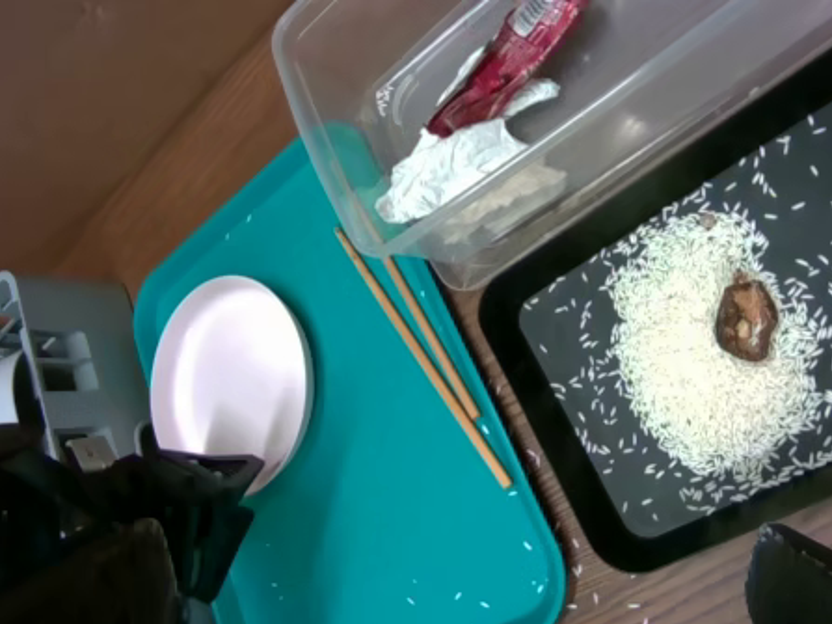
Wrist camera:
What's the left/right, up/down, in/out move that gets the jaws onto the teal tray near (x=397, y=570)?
0.043 m left, 0.260 m down and 0.247 m forward.
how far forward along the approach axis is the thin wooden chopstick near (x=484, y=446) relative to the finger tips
The thin wooden chopstick near (x=484, y=446) is 0.261 m ahead.
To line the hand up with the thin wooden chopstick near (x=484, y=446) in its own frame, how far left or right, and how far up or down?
Aligning the claw with the thin wooden chopstick near (x=484, y=446) in the tool frame takes 0.017 m right and 0.163 m down.
